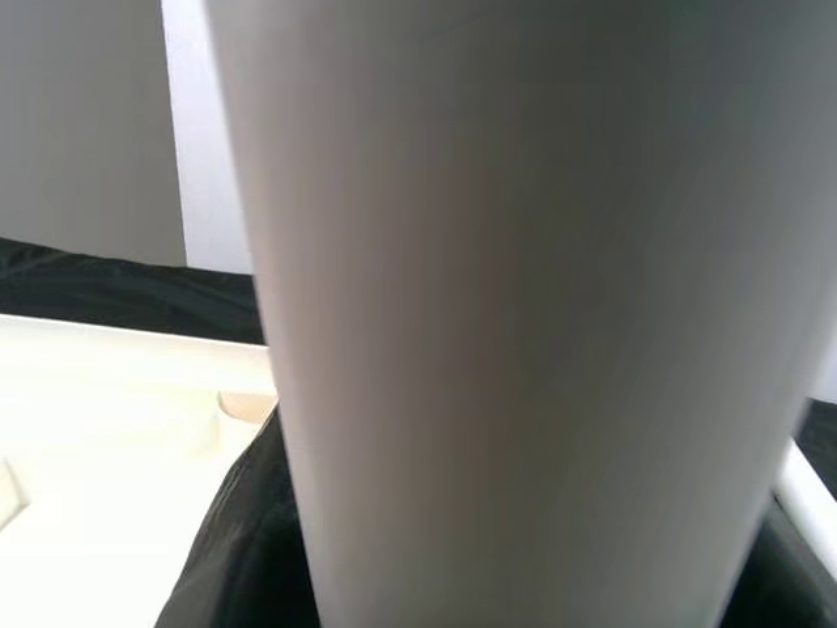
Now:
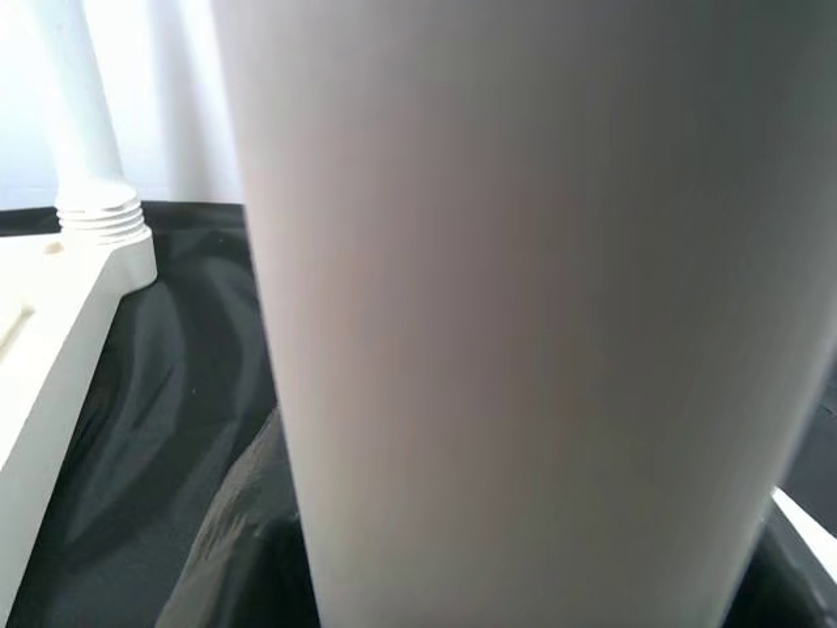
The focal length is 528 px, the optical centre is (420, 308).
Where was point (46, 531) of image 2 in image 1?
out of view
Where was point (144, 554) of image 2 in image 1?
out of view
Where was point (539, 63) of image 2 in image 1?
out of view
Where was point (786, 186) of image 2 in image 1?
out of view
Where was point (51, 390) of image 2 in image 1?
out of view
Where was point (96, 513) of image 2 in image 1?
out of view
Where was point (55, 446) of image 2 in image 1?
out of view
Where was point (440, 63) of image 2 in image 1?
out of view
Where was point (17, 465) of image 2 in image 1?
out of view
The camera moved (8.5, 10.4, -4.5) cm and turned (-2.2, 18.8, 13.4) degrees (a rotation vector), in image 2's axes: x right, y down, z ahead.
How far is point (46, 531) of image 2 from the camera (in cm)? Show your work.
In image 1: out of view, so can't triangulate
Depth: about 20.1 cm
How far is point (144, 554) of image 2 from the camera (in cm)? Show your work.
In image 1: out of view, so can't triangulate
Depth: about 19.5 cm
